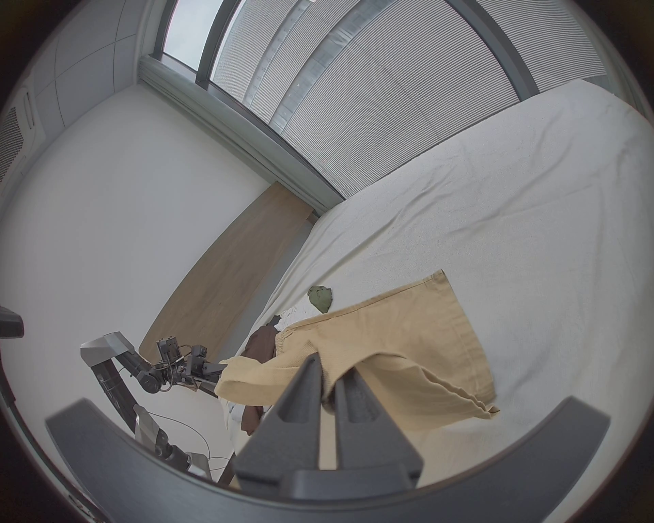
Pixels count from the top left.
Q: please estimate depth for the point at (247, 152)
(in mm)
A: 1143 millimetres.
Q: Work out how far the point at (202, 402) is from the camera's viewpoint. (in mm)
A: 712 millimetres.
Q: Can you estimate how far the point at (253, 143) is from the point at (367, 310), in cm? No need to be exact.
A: 130 centimetres.
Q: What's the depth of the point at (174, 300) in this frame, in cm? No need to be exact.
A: 78 centimetres.
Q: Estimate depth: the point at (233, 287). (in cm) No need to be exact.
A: 97 centimetres.
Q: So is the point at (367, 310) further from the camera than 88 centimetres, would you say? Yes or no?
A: No.
